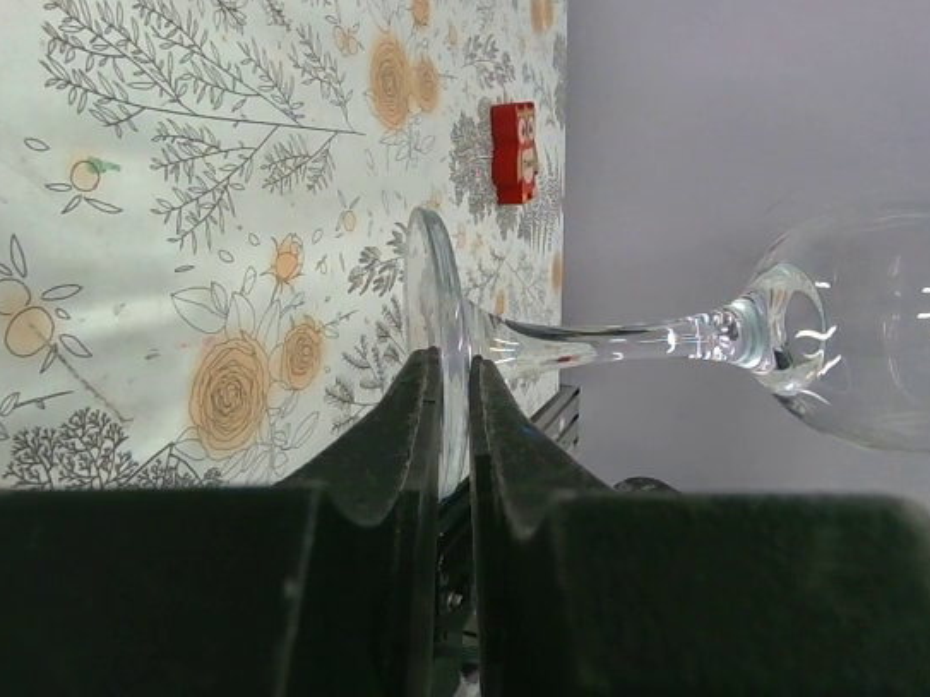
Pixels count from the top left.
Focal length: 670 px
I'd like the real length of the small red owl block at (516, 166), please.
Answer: 7.0cm.
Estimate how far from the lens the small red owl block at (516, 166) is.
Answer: 46.5cm.
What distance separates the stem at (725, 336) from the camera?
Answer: 17.6cm.
